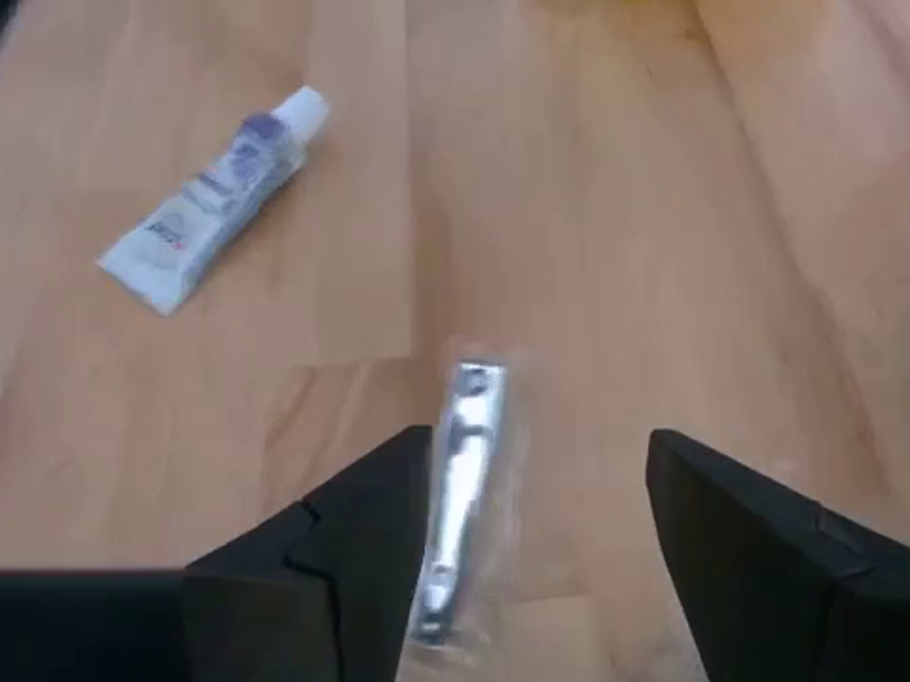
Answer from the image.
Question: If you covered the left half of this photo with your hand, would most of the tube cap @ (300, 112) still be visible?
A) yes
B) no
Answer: B

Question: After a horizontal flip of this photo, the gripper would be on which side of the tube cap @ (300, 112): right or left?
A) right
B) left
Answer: B

